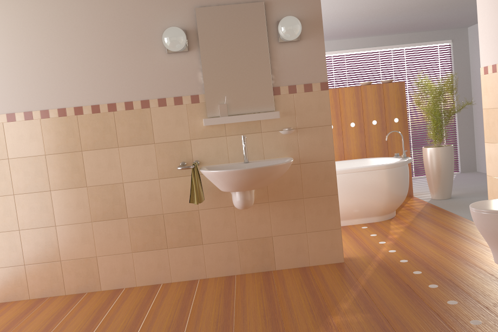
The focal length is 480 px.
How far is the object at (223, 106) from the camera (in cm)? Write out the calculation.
Opposite edges: (225, 96), (227, 116)
Actual span ≈ 14.9 cm
Span in the image = sqrt((227 - 225)^2 + (116 - 96)^2) = 20 px
Distance = focal length * actual span / span in the image = 480 * 14.9 / 20 = 357.6 cm
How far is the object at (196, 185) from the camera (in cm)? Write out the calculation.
Opposite edges: (199, 162), (195, 204)
Actual span ≈ 30.4 cm
Span in the image = sqrt((199 - 195)^2 + (204 - 162)^2) = 42 px
Distance = focal length * actual span / span in the image = 480 * 30.4 / 42 = 347.4 cm
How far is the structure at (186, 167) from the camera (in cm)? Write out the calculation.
Opposite edges: (177, 167), (197, 164)
Actual span ≈ 14.6 cm
Span in the image = sqrt((197 - 177)^2 + (167 - 164)^2) = 20 px
Distance = focal length * actual span / span in the image = 480 * 14.6 / 20 = 350.4 cm
